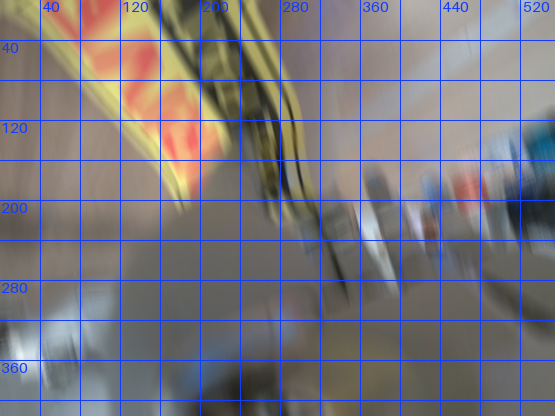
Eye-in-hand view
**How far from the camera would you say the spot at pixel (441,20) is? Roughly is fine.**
7 inches

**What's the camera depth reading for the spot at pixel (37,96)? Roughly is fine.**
8 inches

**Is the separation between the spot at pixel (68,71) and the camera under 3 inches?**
nope

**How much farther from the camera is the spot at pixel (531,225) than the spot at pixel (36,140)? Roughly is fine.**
38 inches

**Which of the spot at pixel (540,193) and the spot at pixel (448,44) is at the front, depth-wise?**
the spot at pixel (448,44)

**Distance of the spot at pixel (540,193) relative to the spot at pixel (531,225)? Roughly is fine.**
8 inches

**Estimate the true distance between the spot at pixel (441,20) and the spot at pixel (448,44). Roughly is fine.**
1 inch

